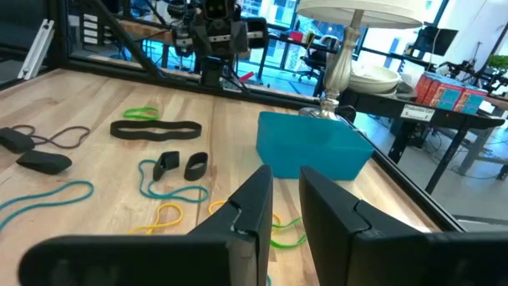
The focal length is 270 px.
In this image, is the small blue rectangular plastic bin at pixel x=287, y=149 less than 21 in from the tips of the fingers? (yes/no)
yes

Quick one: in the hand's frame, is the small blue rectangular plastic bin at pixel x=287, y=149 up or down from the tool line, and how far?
down by 4.3 in

